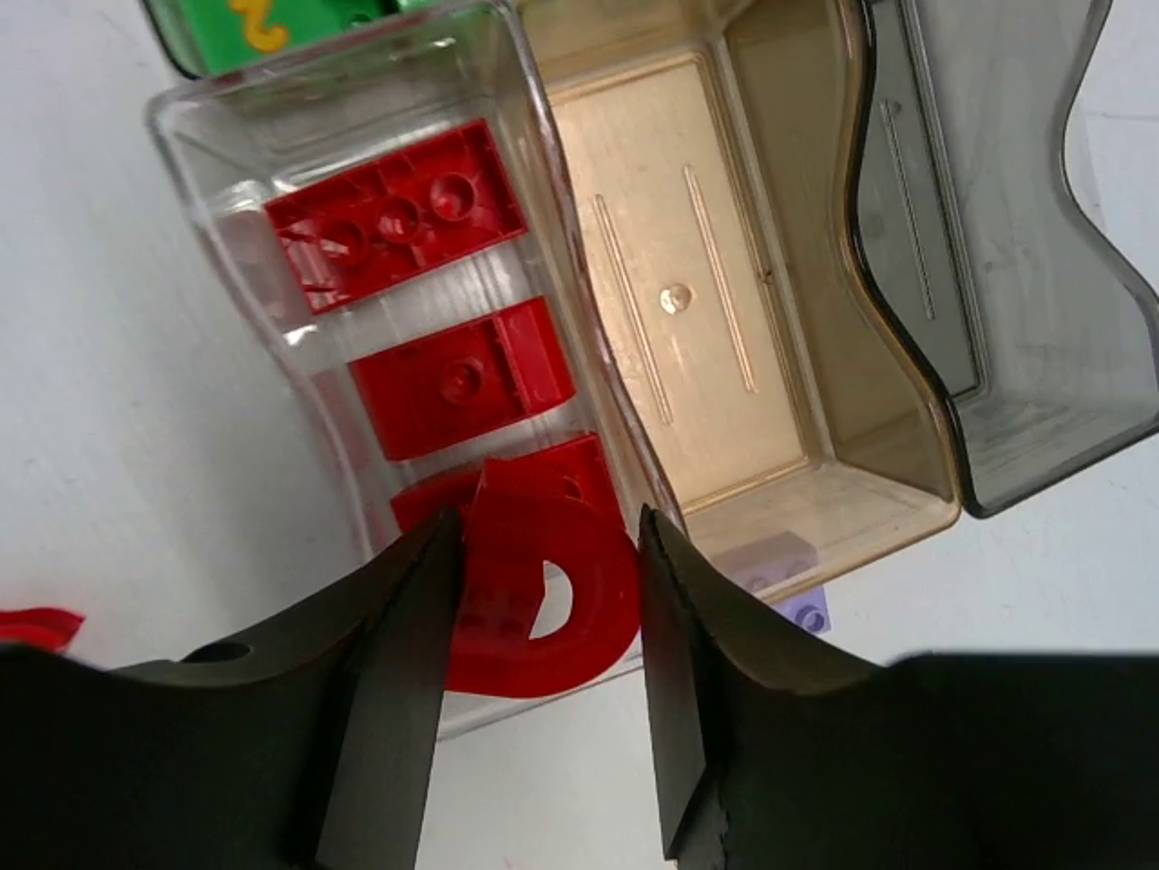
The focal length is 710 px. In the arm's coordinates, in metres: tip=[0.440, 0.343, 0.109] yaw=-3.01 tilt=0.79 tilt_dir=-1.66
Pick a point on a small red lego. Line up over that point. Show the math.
Small red lego: at (384, 222)
Going straight down, the gripper lands at: (550, 524)
Offset right in the image: about -0.035 m
Offset up in the image: about 0.071 m
Image right, in the arm's axes = (cos(yaw), sin(yaw)) = (cos(-3.01), sin(-3.01)) = (-0.991, -0.131)
Image up, in the arm's axes = (-sin(yaw), cos(yaw)) = (0.131, -0.991)
Move = offset right * image right + offset up * image up = -0.035 * (-0.991, -0.131) + 0.071 * (0.131, -0.991) = (0.044, -0.066) m
Goal = tip + move = (0.440, 0.343) + (0.044, -0.066) = (0.484, 0.277) m
Length of the move = sqrt(0.044^2 + (-0.066)^2) = 0.079 m
Lined up before moving (within 0.02 m)? 0.079 >= 0.02, so no
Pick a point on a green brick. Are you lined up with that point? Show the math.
Green brick: at (236, 31)
Going straight down, the gripper lands at: (550, 524)
Offset right in the image: about -0.069 m
Offset up in the image: about 0.112 m
Image right, in the arm's axes = (cos(yaw), sin(yaw)) = (cos(-3.01), sin(-3.01)) = (-0.991, -0.131)
Image up, in the arm's axes = (-sin(yaw), cos(yaw)) = (0.131, -0.991)
Move = offset right * image right + offset up * image up = -0.069 * (-0.991, -0.131) + 0.112 * (0.131, -0.991) = (0.083, -0.102) m
Goal = tip + move = (0.440, 0.343) + (0.083, -0.102) = (0.523, 0.241) m
Length of the move = sqrt(0.083^2 + (-0.102)^2) = 0.132 m
Lined up (within 0.02 m)? 0.132 >= 0.02, so no
